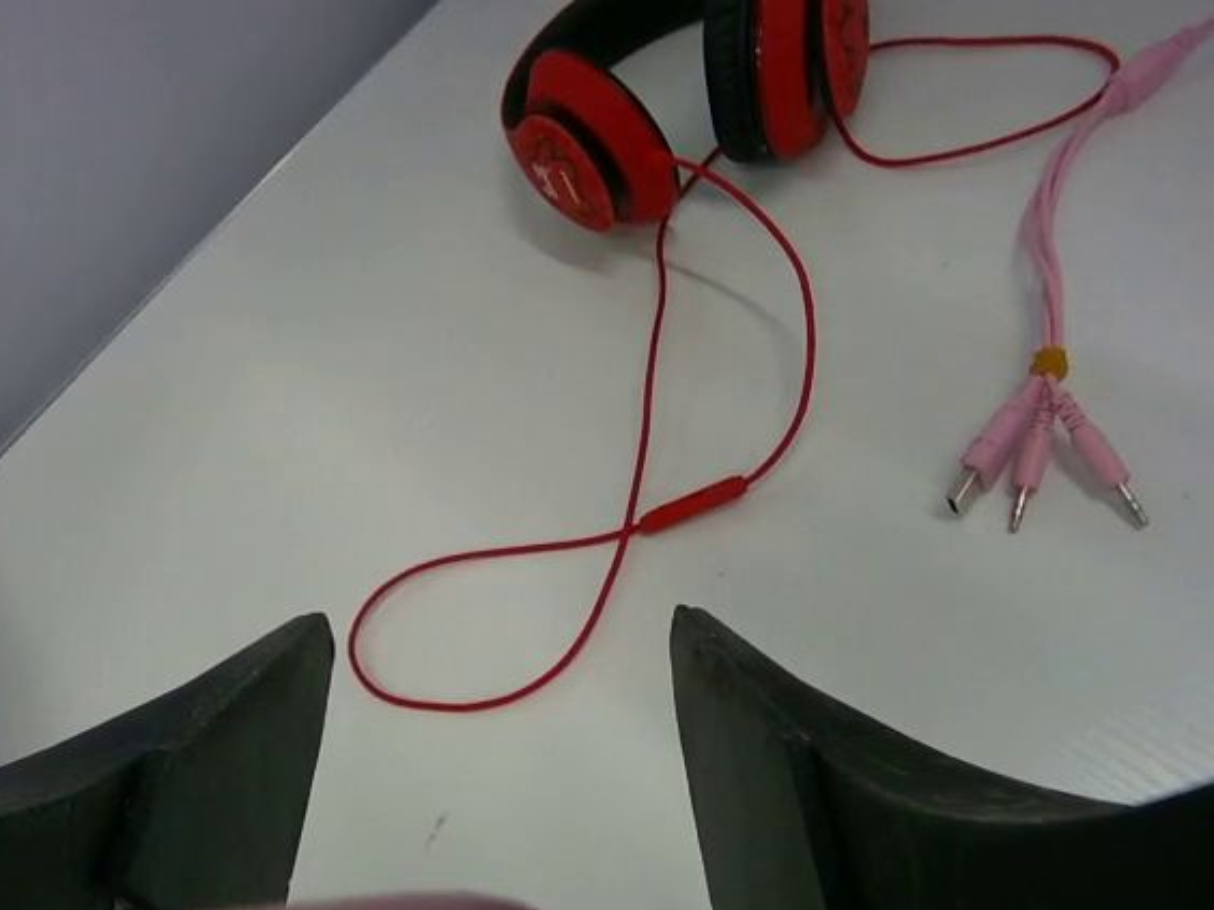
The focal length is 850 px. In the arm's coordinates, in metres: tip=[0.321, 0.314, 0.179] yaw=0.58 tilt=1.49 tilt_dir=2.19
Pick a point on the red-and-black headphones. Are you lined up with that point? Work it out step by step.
Red-and-black headphones: pixel (786, 59)
Going straight down, the gripper lands at: (710, 837)
Offset right in the picture ≈ 0.083 m
Offset up in the picture ≈ 0.259 m
Picture right, in the arm's axes = (cos(yaw), sin(yaw)) = (cos(0.58), sin(0.58)) = (0.836, 0.548)
Picture up, in the arm's axes = (-sin(yaw), cos(yaw)) = (-0.548, 0.836)
Move = offset right × picture right + offset up × picture up = 0.083 × (0.836, 0.548) + 0.259 × (-0.548, 0.836) = (-0.073, 0.262) m
New position = tip + move = (0.321, 0.314) + (-0.073, 0.262) = (0.248, 0.576) m
Length of the move = √((-0.073)² + 0.262²) = 0.272 m
Lined up (within 0.02 m)? 0.272 ≥ 0.02, so no
